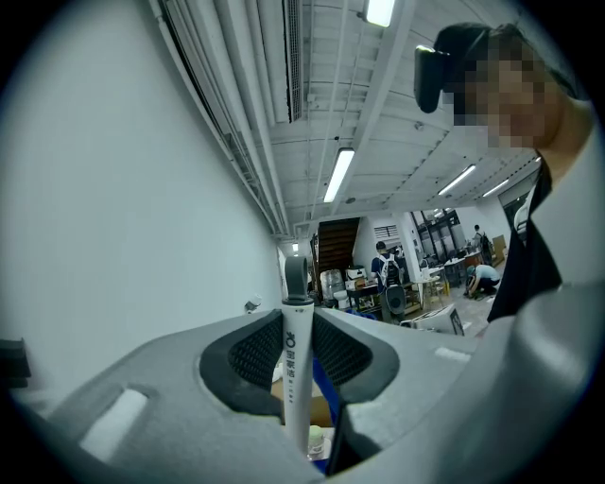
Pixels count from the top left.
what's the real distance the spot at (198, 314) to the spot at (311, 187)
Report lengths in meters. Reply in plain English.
Straight-line distance, the spot at (198, 314) to the spot at (311, 187): 2.630 m.
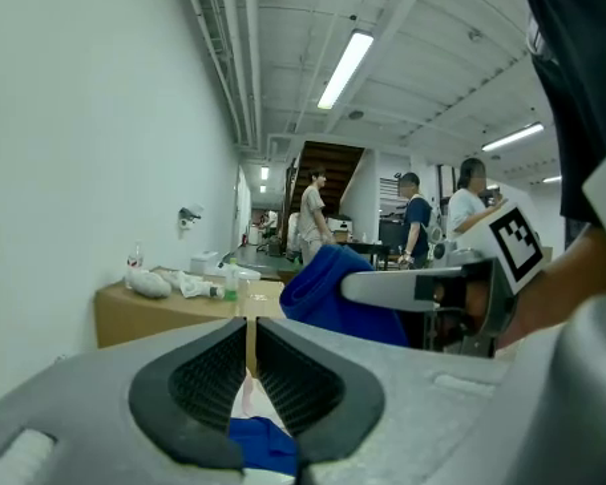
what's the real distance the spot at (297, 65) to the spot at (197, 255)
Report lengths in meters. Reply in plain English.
Straight-line distance, the spot at (297, 65) to the spot at (197, 255): 2.382 m.
